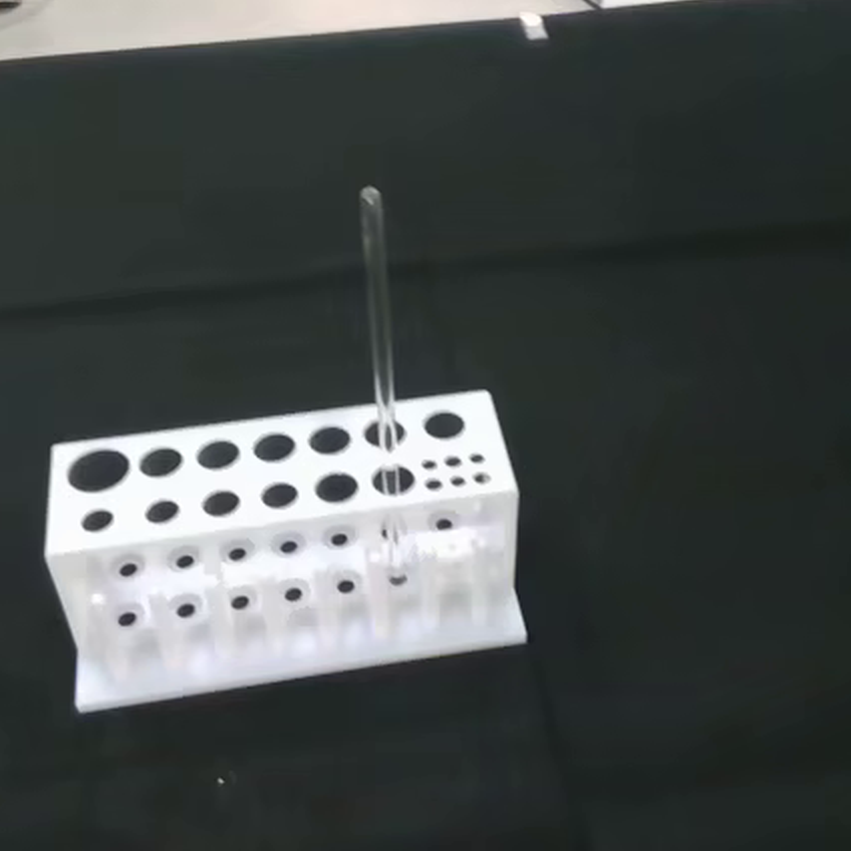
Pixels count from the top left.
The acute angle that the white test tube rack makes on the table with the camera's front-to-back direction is 81 deg.
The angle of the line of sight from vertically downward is 43 deg.
